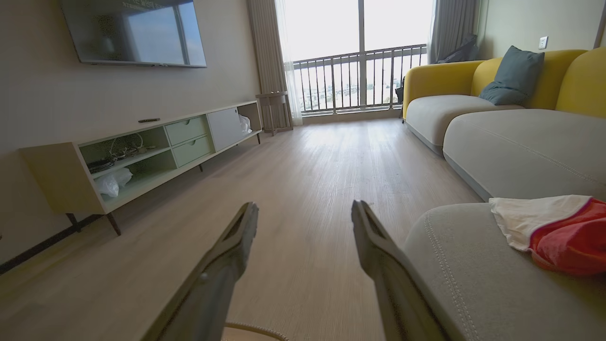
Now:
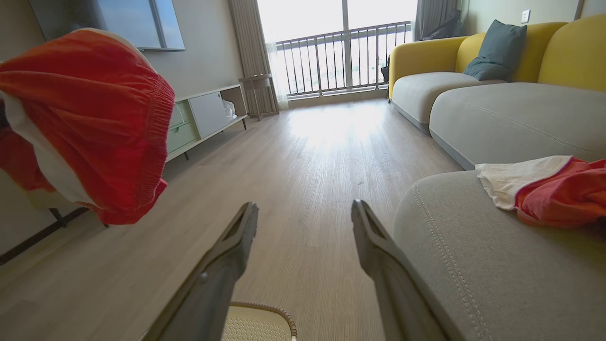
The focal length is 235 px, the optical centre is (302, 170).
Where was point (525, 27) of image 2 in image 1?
[543, 54]
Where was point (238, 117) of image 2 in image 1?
[253, 132]
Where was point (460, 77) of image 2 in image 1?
[475, 101]
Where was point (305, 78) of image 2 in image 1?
[319, 96]
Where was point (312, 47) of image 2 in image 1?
[328, 67]
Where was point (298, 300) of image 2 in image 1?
[302, 326]
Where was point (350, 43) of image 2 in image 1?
[366, 64]
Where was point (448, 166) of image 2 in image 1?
[462, 191]
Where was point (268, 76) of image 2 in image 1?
[284, 93]
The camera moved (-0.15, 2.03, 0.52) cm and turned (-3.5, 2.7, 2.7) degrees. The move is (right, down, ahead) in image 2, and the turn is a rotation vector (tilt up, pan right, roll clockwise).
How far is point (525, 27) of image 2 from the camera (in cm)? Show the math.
Same point in image 1: (543, 54)
Lens distortion: too large to triangulate
Depth: about 125.5 cm
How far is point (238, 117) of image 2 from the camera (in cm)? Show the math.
Same point in image 1: (253, 132)
Lens distortion: small
Without the rotation = (253, 132) rotated by (3.5, -2.7, -2.7) degrees = (239, 119)
Parallax in y = 119 - 117 = 2 px, too small to triangulate
Depth: about 245.4 cm
